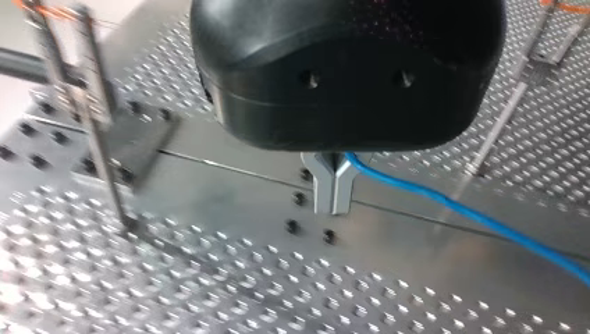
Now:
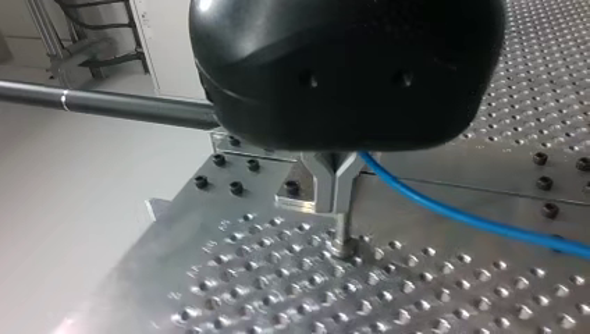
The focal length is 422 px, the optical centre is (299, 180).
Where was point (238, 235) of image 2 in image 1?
[29, 208]
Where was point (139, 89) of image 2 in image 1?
out of view
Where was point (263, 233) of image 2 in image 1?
[53, 206]
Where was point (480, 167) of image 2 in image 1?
[264, 152]
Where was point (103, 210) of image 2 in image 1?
out of view
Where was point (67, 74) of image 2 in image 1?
out of view
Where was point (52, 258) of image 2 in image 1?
out of view
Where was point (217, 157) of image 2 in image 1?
[24, 127]
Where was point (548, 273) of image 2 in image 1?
[277, 247]
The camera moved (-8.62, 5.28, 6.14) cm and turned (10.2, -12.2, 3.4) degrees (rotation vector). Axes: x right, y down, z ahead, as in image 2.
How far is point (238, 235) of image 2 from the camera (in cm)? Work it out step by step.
In image 1: (29, 208)
Lens distortion: small
Without the rotation = (29, 208) rotated by (-10.2, 12.2, -3.4) degrees = (140, 291)
Shift in x = 140 - 238 = -98 px
Pixels from centre = 140 - 299 = -159 px
Depth = (focal length · move right - pixels from centre · move ahead) / shift = (422 · (-8.62) - (-159) · 6.14) / (-98) = (-3637.64 - (-976.26)) / (-98) = -2661.38 / (-98) = 27.2 cm
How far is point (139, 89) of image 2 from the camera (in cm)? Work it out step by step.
In image 1: out of view, so can't triangulate
Depth by eye ≈ 197.8 cm
